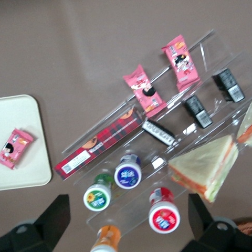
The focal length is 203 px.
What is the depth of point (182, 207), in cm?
60.1
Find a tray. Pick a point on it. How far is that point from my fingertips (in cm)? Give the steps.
Where the fingertips would meet: pixel (130, 195), depth ≈ 15.5 cm
Tray: pixel (31, 163), depth ≈ 58.6 cm
Ahead = object depth − fingertip depth = 58.6 − 15.5 = 43.1 cm
Right of the fingertips ≈ -31.8 cm
Down from the fingertips ≈ 5.4 cm
Distance = √(ahead² + right² + down²) = √(43.1² + (-31.8)² + 5.4²) = 53.8 cm
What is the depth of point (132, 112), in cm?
45.3
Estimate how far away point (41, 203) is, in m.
0.60
